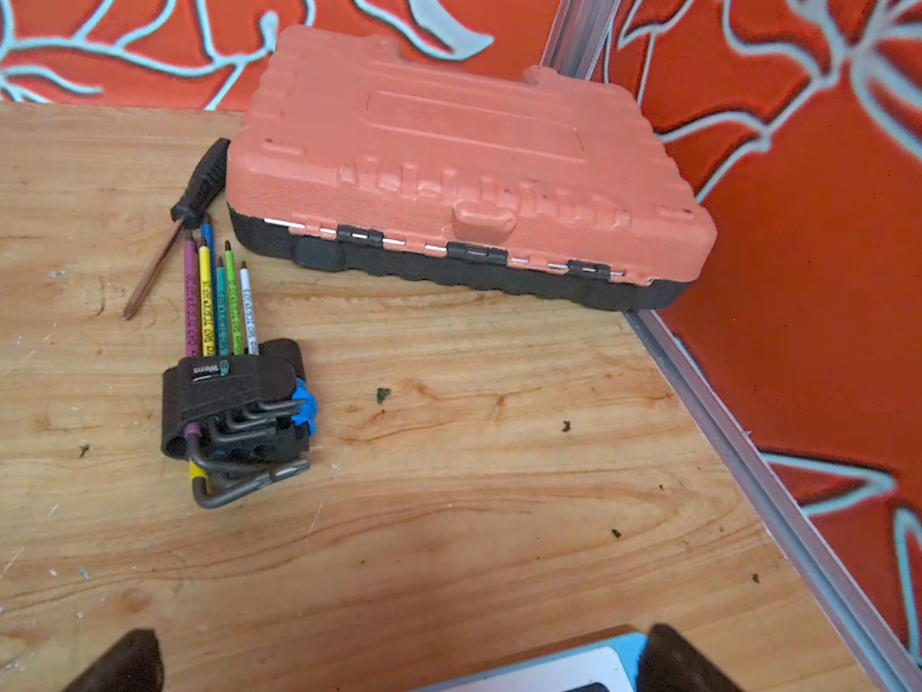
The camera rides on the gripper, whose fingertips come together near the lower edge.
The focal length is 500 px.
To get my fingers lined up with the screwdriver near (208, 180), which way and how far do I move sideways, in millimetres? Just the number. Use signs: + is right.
-118
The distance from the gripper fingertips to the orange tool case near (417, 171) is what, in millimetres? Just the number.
220
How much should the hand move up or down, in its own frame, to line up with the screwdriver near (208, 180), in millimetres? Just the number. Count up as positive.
49
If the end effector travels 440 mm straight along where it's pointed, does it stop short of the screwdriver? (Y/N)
N
